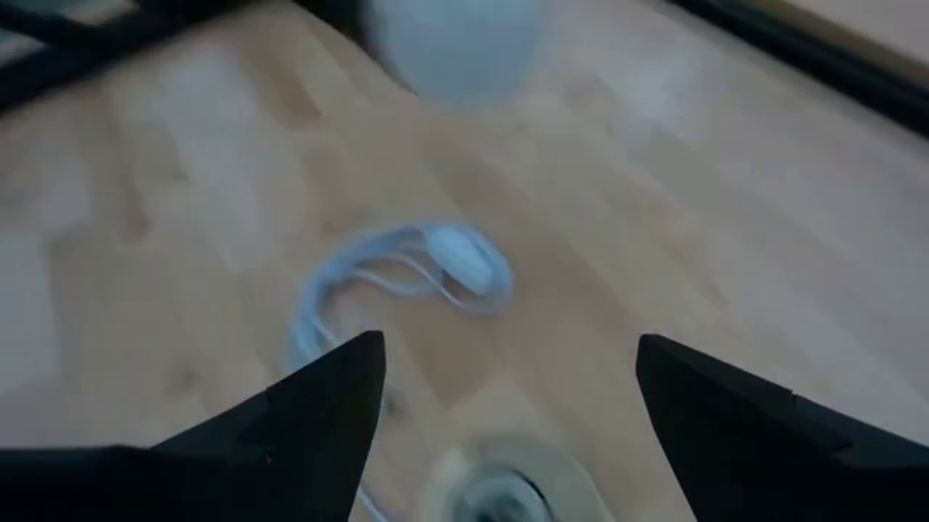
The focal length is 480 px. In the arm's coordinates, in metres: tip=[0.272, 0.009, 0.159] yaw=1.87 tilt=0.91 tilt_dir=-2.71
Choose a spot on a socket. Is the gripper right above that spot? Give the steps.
Socket: at (500, 486)
Where the gripper would land: (540, 460)
Offset right in the image ≈ -0.023 m
Offset up in the image ≈ -0.013 m
Image right, in the arm's axes = (cos(yaw), sin(yaw)) = (cos(1.87), sin(1.87)) = (-0.295, 0.956)
Image up, in the arm's axes = (-sin(yaw), cos(yaw)) = (-0.956, -0.295)
Move = offset right × image right + offset up × image up = -0.023 × (-0.295, 0.956) + (-0.013) × (-0.956, -0.295) = (0.019, -0.018) m
Goal = tip + move = (0.272, 0.009) + (0.019, -0.018) = (0.291, -0.009) m
Distance to move = √(0.019² + (-0.018)²) = 0.026 m
Lined up (within 0.02 m)? 0.026 ≥ 0.02, so no
